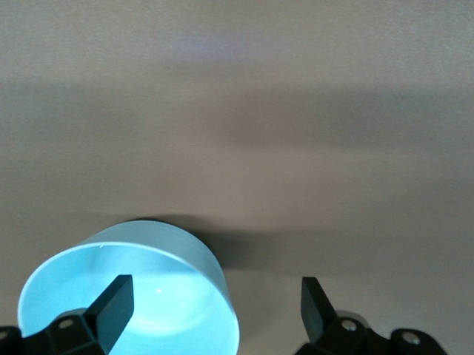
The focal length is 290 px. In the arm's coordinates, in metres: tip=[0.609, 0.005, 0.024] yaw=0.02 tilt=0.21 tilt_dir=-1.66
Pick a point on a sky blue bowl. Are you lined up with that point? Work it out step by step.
Sky blue bowl: at (183, 314)
Going straight down, the gripper lands at: (220, 274)
Error right in the picture ≈ -0.030 m
Error up in the picture ≈ -0.048 m
Picture right, in the arm's axes = (cos(yaw), sin(yaw)) = (cos(0.02), sin(0.02)) = (1.000, 0.020)
Picture up, in the arm's axes = (-sin(yaw), cos(yaw)) = (-0.020, 1.000)
Move = error right · picture right + error up · picture up = -0.030 · (1.000, 0.020) + (-0.048) · (-0.020, 1.000) = (-0.029, -0.049) m
Goal = tip + move = (0.609, 0.005) + (-0.029, -0.049) = (0.580, -0.044) m
Distance to move = √((-0.029)² + (-0.049)²) = 0.057 m
Lined up (within 0.02 m)? 0.057 ≥ 0.02, so no
